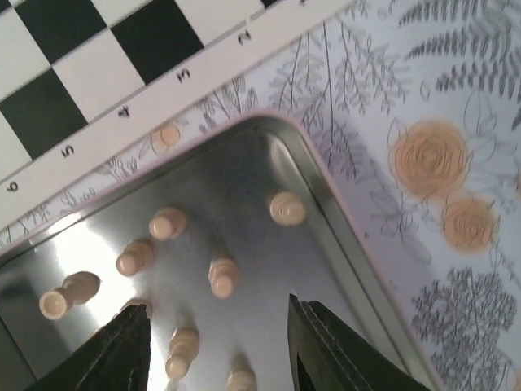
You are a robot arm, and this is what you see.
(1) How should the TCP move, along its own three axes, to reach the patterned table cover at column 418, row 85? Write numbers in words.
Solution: right ten centimetres, then up five centimetres, then forward twelve centimetres
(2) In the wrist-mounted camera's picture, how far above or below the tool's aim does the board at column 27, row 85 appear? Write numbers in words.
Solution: up five centimetres
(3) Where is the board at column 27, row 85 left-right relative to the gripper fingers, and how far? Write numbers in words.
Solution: left eleven centimetres
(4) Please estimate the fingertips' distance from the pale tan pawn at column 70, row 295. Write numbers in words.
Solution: ten centimetres
